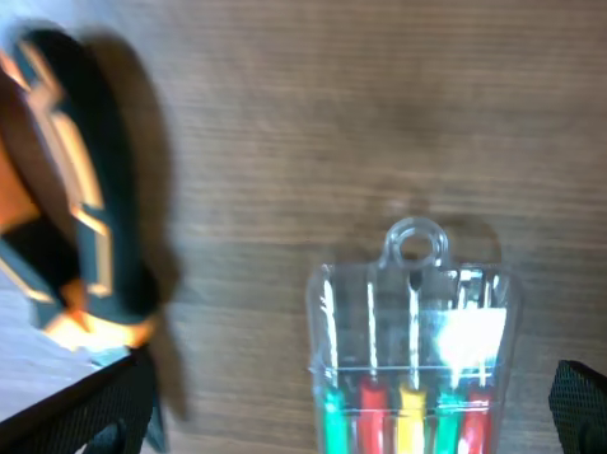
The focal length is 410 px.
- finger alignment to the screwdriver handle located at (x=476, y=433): right by 5 cm and down by 9 cm
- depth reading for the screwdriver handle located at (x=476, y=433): 18 cm
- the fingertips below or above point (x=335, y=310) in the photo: below
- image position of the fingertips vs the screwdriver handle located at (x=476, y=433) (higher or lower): higher
